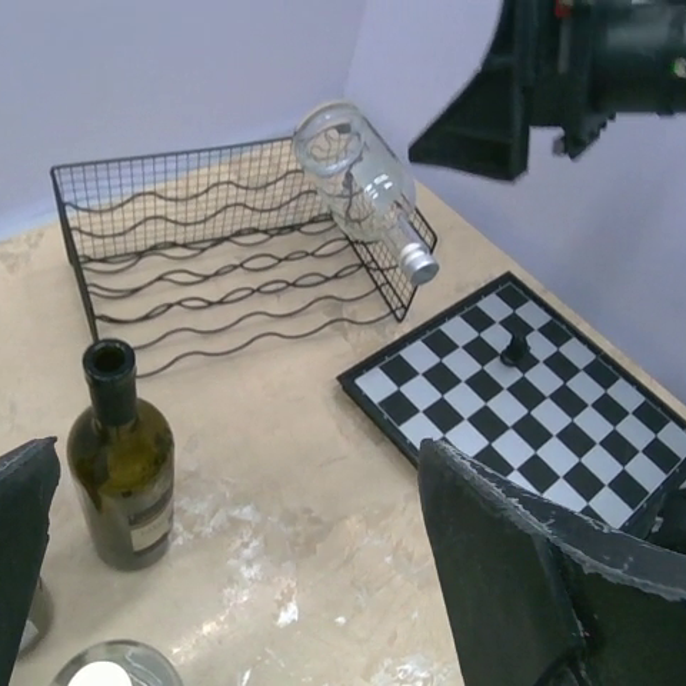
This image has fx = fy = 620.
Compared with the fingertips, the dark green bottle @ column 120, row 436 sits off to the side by 3.5 in to the left.
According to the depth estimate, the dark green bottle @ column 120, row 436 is 15.4 in from the camera.
